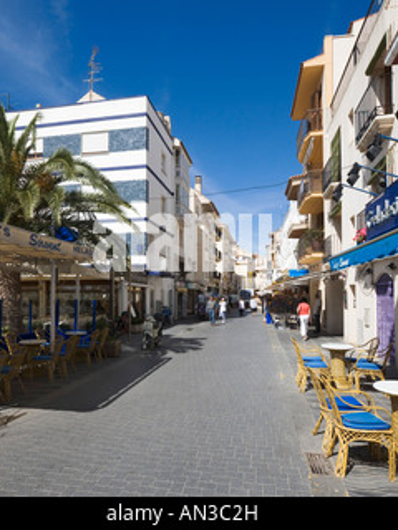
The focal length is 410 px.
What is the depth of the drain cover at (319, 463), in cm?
473.0
